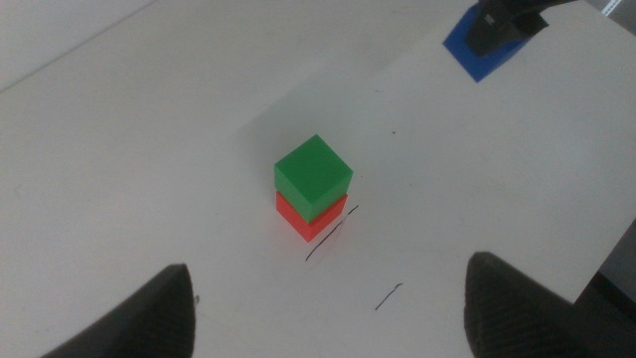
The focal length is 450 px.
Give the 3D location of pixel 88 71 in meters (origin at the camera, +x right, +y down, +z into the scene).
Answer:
(-0.286, -0.135, 0.566)

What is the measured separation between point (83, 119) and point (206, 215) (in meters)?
0.195

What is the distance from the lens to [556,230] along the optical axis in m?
0.502

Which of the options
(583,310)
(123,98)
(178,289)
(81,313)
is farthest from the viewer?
(123,98)

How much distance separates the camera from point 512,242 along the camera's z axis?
49.2cm

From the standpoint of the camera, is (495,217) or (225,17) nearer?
(495,217)

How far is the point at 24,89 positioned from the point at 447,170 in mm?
517

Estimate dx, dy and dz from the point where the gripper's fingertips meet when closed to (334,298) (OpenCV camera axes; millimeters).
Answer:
(13, 89, 333)

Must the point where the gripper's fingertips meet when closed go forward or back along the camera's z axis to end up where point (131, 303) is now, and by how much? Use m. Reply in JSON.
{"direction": "back", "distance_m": 0.024}

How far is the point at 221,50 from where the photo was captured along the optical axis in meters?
0.599

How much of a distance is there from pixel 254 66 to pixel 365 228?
26.1 centimetres

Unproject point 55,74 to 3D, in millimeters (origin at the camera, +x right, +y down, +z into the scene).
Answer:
(-324, -130, 559)

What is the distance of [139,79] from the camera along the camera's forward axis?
56.7 centimetres

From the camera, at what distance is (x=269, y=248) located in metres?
0.474

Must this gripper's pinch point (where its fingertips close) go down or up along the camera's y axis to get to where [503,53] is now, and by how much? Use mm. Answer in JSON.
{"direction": "up", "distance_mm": 124}

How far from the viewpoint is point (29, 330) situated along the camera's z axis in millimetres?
422

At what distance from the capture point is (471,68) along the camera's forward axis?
361mm

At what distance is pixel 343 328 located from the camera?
0.440 m

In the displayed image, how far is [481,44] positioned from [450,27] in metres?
0.337

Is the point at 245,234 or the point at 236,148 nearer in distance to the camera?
the point at 245,234

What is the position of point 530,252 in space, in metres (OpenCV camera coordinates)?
(0.229, 0.078, 0.487)

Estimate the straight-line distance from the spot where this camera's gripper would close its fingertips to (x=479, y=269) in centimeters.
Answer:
3.8

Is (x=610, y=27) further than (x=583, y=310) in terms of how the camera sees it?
Yes

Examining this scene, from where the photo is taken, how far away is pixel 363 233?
487mm

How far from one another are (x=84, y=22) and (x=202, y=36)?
140mm

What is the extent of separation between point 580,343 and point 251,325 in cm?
39.5

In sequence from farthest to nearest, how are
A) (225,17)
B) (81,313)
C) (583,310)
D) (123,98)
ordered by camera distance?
(225,17) > (123,98) > (81,313) > (583,310)
